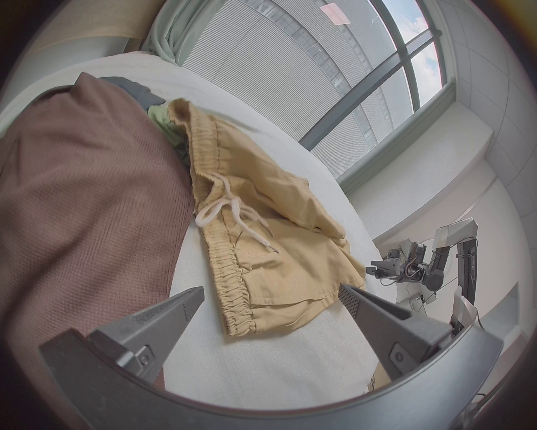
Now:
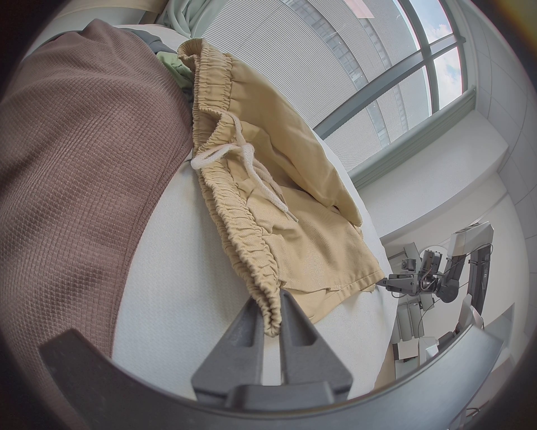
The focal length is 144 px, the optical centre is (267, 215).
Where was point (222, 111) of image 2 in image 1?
[214, 175]
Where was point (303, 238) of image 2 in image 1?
[285, 262]
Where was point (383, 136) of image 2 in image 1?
[369, 137]
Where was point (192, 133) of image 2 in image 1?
[192, 192]
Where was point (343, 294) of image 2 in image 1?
[327, 301]
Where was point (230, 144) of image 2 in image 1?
[222, 199]
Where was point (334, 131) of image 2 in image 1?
[322, 138]
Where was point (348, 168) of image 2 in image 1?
[337, 174]
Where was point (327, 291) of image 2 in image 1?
[310, 301]
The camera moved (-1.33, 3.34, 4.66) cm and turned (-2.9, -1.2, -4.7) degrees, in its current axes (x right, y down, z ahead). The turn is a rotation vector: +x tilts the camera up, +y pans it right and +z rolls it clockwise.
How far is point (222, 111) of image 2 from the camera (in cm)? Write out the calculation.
Same point in image 1: (214, 175)
Lens distortion: too large to triangulate
Depth ≈ 10.6 cm
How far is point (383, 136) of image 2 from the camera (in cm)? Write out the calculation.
Same point in image 1: (369, 137)
Lens distortion: too large to triangulate
Depth ≈ 125.3 cm
